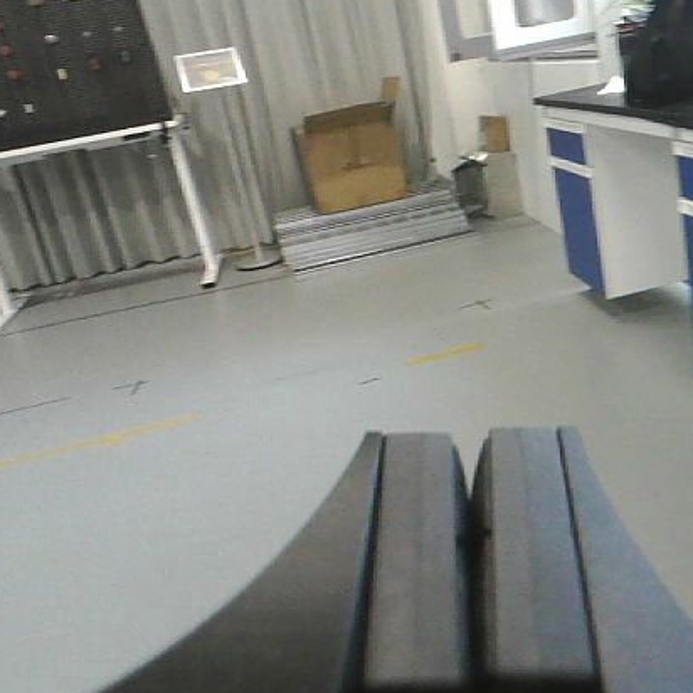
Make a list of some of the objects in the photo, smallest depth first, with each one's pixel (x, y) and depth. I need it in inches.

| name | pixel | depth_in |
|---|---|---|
| blue and white cabinet | [616, 180] | 106.2 |
| stack of gray panels | [308, 239] | 169.1 |
| cardboard box | [352, 157] | 174.6 |
| cardboard box | [493, 130] | 181.1 |

